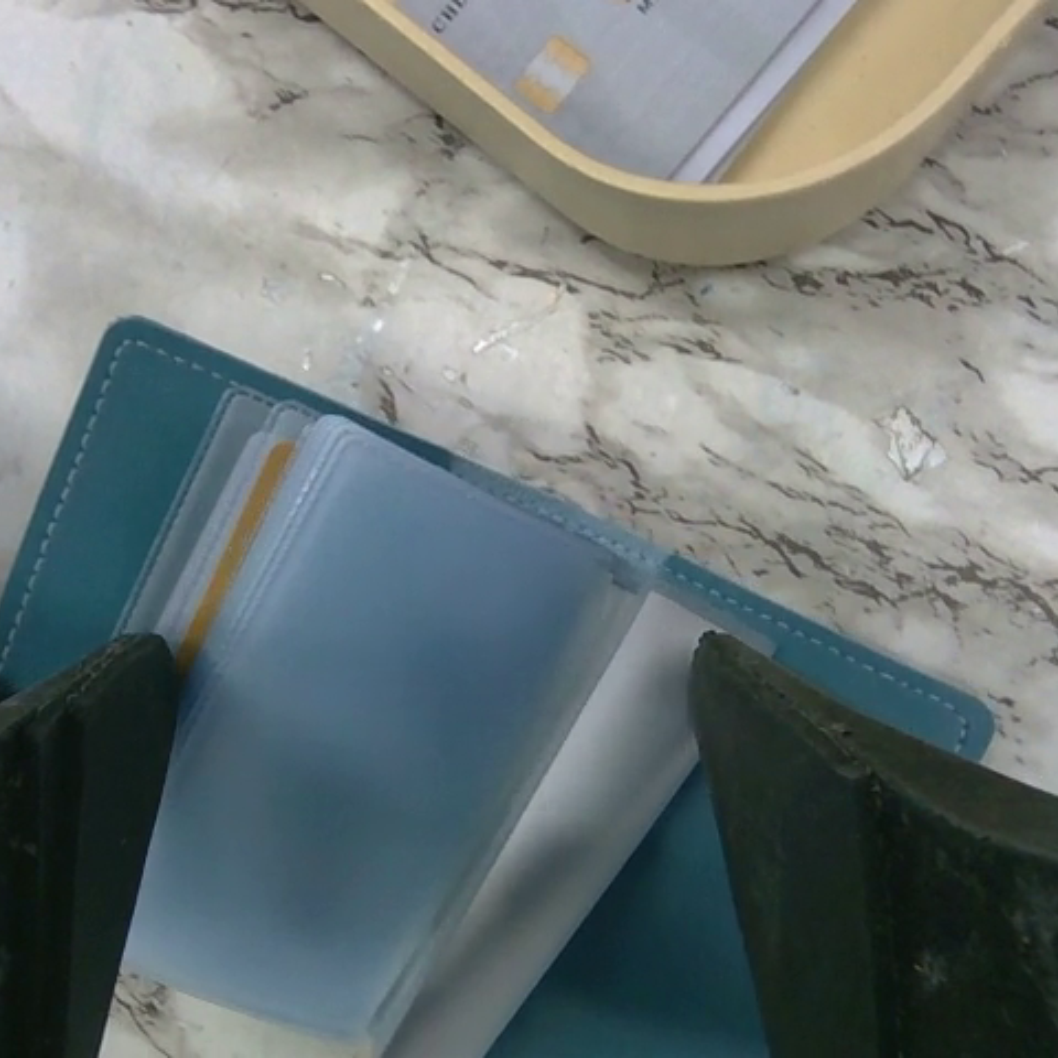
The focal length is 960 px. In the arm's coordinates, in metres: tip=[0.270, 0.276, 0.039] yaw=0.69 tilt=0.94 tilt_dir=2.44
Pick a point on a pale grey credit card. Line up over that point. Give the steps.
Pale grey credit card: pixel (624, 71)
Going straight down, the gripper lands at: (430, 655)
Gap right in the image ≈ 0.031 m
Gap up in the image ≈ 0.094 m
Image right, in the arm's axes = (cos(yaw), sin(yaw)) = (cos(0.69), sin(0.69)) = (0.771, 0.637)
Image up, in the arm's axes = (-sin(yaw), cos(yaw)) = (-0.637, 0.771)
Move = gap right * image right + gap up * image up = 0.031 * (0.771, 0.637) + 0.094 * (-0.637, 0.771) = (-0.036, 0.092) m
Target = tip + move = (0.270, 0.276) + (-0.036, 0.092) = (0.234, 0.368) m
Length of the move = sqrt((-0.036)^2 + 0.092^2) = 0.099 m
Already lined up (within 0.02 m)? 0.099 >= 0.02, so no
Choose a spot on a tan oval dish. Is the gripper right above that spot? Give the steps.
Tan oval dish: pixel (876, 98)
Going straight down, the gripper lands at: (430, 655)
Gap right in the image ≈ 0.070 m
Gap up in the image ≈ 0.088 m
Image right, in the arm's axes = (cos(yaw), sin(yaw)) = (cos(0.69), sin(0.69)) = (0.771, 0.637)
Image up, in the arm's axes = (-sin(yaw), cos(yaw)) = (-0.637, 0.771)
Move = gap right * image right + gap up * image up = 0.070 * (0.771, 0.637) + 0.088 * (-0.637, 0.771) = (-0.002, 0.112) m
Target = tip + move = (0.270, 0.276) + (-0.002, 0.112) = (0.268, 0.388) m
Length of the move = sqrt((-0.002)^2 + 0.112^2) = 0.112 m
Lined up (within 0.02 m)? 0.112 >= 0.02, so no
